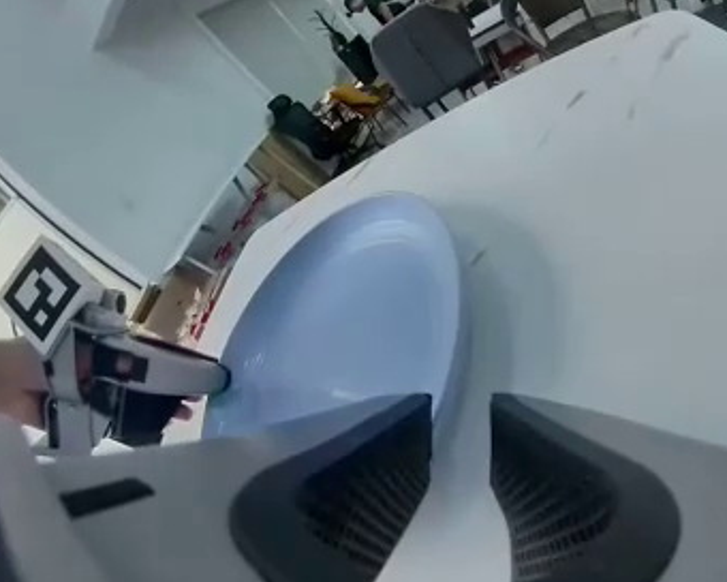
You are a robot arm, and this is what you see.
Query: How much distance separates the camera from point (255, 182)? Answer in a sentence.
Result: It's 280 cm away.
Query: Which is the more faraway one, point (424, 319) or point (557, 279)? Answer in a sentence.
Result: It's point (424, 319).
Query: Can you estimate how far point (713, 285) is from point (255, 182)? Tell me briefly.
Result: Roughly 308 cm in a straight line.
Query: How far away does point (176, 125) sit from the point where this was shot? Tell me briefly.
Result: Maybe 256 cm.
